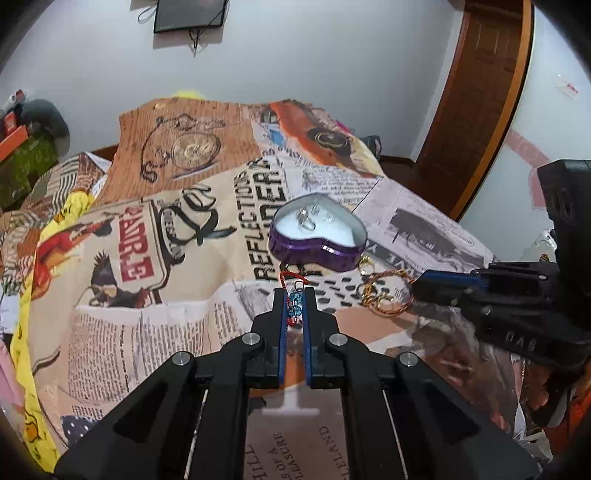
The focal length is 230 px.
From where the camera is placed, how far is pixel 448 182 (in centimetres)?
165.1

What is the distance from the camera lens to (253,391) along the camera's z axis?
4.63 inches

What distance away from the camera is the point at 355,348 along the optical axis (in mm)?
67

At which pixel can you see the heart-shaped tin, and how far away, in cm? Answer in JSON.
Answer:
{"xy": [317, 240], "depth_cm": 21.5}

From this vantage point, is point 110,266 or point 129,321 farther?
point 110,266

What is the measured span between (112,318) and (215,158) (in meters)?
0.428

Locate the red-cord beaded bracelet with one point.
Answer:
(295, 308)

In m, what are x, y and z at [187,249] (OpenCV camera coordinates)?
(-0.116, 0.012, 0.222)

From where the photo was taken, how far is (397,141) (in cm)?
185.3

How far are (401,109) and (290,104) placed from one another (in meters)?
1.400

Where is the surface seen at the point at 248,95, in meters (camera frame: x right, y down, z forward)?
(-0.301, -0.893, 1.200)

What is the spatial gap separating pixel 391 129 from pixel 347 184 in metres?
1.797

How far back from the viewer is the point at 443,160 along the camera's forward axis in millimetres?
1655

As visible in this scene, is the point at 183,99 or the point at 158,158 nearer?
the point at 158,158

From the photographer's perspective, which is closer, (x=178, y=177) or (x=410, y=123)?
(x=178, y=177)

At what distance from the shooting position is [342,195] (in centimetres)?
33.8

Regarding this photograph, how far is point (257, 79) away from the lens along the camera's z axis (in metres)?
1.136

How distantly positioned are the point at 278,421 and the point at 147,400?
96 millimetres

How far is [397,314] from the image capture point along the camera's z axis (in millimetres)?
186
